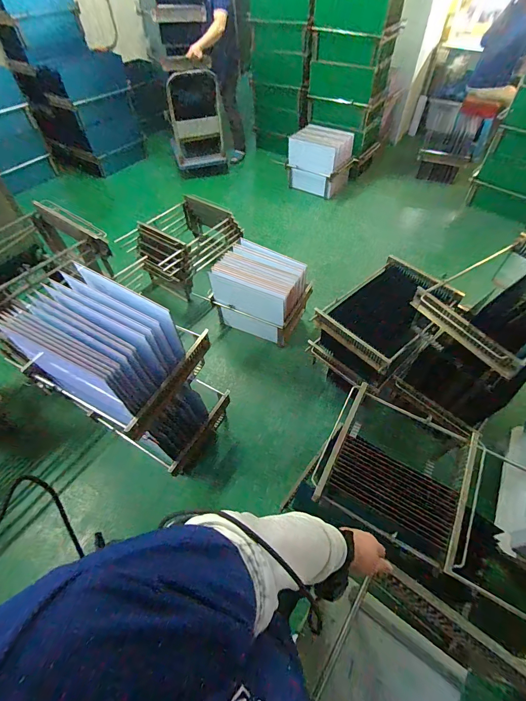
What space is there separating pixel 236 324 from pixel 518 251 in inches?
58.42

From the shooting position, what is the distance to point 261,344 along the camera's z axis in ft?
6.65

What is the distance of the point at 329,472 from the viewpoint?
977 mm

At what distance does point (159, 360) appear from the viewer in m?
1.01

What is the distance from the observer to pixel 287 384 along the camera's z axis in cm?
188.3

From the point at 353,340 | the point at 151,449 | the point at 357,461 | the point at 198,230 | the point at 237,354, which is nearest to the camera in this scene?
the point at 357,461

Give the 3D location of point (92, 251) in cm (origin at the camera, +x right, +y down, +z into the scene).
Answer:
(-76.8, -44.5, 145.9)

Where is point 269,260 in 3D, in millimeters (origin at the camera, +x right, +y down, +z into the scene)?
(39, -510, 1843)

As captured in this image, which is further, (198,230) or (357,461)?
(198,230)

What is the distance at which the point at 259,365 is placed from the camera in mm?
1968

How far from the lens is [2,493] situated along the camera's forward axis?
160.7 cm

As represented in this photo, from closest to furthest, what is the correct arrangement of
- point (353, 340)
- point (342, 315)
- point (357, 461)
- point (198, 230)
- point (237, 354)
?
point (357, 461)
point (353, 340)
point (342, 315)
point (237, 354)
point (198, 230)

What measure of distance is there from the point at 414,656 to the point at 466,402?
962 mm

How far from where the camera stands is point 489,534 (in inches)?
46.30

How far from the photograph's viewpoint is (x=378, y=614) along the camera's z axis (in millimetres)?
787

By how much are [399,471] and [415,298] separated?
0.70 m

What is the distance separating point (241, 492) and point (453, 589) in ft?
2.93

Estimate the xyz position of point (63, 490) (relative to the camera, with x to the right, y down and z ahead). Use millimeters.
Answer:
(-933, 654, 1517)

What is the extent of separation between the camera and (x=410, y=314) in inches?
59.00

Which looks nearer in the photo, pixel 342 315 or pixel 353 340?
pixel 353 340

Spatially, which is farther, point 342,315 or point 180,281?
point 180,281

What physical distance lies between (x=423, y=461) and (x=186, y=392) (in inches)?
37.27

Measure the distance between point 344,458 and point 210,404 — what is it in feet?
2.17
